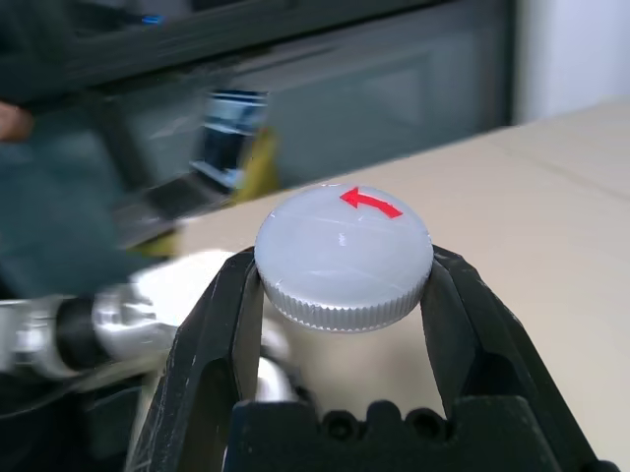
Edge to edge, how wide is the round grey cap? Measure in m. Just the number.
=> 0.051
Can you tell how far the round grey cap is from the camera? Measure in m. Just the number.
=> 0.109
